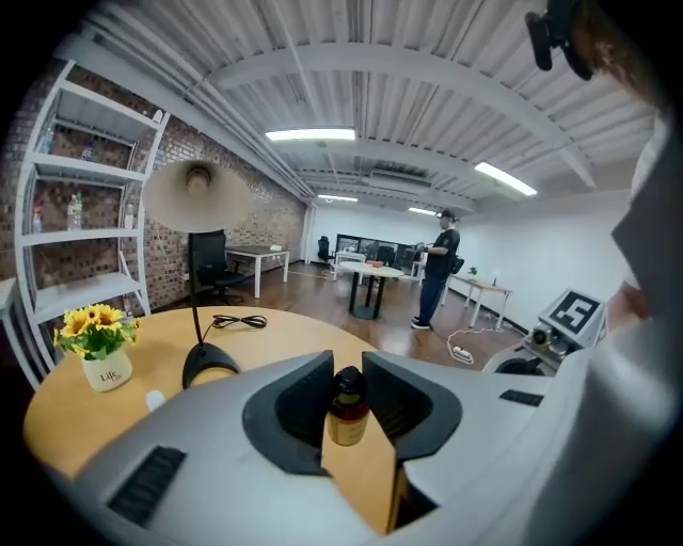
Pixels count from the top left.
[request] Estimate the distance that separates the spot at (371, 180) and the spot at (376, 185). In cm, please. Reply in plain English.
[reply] ~28 cm
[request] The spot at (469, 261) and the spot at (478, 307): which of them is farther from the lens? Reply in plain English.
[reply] The spot at (469, 261) is deeper.
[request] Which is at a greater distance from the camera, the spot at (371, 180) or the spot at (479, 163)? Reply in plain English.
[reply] The spot at (371, 180) sits farther back.
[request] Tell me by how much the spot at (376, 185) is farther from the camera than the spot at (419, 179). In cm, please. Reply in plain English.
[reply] It's 58 cm deeper.
